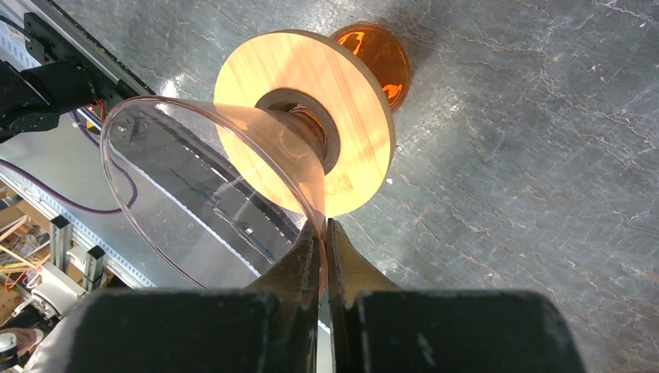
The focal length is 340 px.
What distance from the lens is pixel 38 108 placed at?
0.394 m

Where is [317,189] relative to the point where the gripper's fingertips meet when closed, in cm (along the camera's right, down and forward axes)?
(-0.3, -1.6, 1.3)

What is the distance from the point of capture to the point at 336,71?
0.172m

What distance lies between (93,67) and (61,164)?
31.1cm

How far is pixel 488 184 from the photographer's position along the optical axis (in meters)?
0.321

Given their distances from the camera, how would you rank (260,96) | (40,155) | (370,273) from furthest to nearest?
1. (40,155)
2. (260,96)
3. (370,273)

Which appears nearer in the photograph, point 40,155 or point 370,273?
point 370,273

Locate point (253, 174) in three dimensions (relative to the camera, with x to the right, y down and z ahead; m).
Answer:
(-0.043, -0.007, 0.193)

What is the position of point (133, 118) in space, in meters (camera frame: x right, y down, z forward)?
(-0.086, -0.030, 0.147)

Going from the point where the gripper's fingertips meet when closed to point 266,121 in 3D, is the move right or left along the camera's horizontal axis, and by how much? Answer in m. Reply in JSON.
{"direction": "left", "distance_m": 0.028}

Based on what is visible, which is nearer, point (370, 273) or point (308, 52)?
point (370, 273)

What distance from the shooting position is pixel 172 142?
16.5cm

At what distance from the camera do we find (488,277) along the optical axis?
380mm

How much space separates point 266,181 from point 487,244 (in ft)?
0.890

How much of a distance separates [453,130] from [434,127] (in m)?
0.017

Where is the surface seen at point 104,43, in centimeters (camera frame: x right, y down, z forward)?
(-28.8, -18.6, 42.7)

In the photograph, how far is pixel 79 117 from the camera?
0.530 metres

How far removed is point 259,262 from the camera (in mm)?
185

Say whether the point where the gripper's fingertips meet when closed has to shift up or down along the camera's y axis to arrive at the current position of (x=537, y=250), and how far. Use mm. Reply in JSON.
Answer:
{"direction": "down", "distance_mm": 47}

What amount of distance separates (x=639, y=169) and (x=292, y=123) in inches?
10.99

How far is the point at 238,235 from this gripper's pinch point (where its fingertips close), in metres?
0.065

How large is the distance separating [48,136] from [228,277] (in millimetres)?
641

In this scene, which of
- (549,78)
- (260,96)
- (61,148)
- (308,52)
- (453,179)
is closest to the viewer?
(308,52)

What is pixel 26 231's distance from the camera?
267.3 cm

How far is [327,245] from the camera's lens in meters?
0.120

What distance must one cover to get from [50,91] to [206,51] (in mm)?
219

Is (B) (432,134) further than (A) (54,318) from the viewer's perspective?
No
